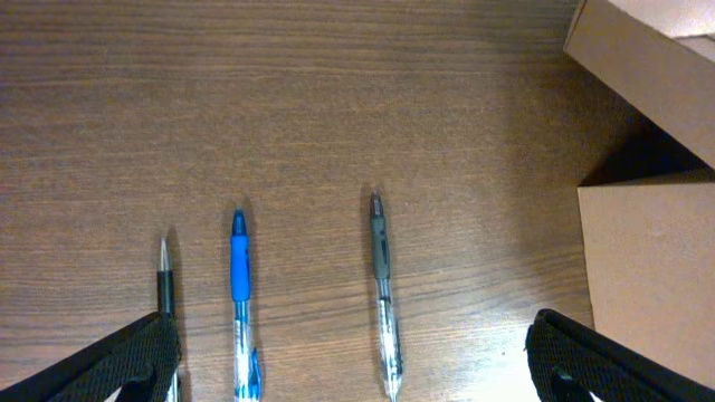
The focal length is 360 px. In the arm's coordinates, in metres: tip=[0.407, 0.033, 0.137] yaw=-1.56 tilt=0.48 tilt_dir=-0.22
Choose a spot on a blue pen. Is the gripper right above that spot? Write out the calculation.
Blue pen: pixel (247, 370)
Spot straight below the gripper: (331, 254)
Error right in the image ≈ -0.053 m
Error up in the image ≈ -0.072 m
Image right, in the arm's axes = (cos(yaw), sin(yaw)) = (cos(-1.56), sin(-1.56)) = (0.011, -1.000)
Image up, in the arm's axes = (-sin(yaw), cos(yaw)) = (1.000, 0.011)
Move = error right × image right + error up × image up = -0.053 × (0.011, -1.000) + (-0.072) × (1.000, 0.011) = (-0.073, 0.052) m
Goal = tip + move = (0.407, 0.033) + (-0.073, 0.052) = (0.334, 0.085) m
Distance to move = √((-0.073)² + 0.052²) = 0.090 m
Lined up (within 0.02 m)? 0.090 ≥ 0.02, so no
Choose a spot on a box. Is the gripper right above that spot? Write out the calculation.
Box: pixel (641, 40)
Spot straight below the gripper: (331, 254)
Error right in the image ≈ 0.170 m
Error up in the image ≈ 0.127 m
Image right, in the arm's axes = (cos(yaw), sin(yaw)) = (cos(-1.56), sin(-1.56)) = (0.011, -1.000)
Image up, in the arm's axes = (-sin(yaw), cos(yaw)) = (1.000, 0.011)
Move = error right × image right + error up × image up = 0.170 × (0.011, -1.000) + 0.127 × (1.000, 0.011) = (0.129, -0.169) m
Goal = tip + move = (0.407, 0.033) + (0.129, -0.169) = (0.536, -0.136) m
Distance to move = √(0.129² + (-0.169)²) = 0.213 m
Lined up (within 0.02 m)? 0.213 ≥ 0.02, so no
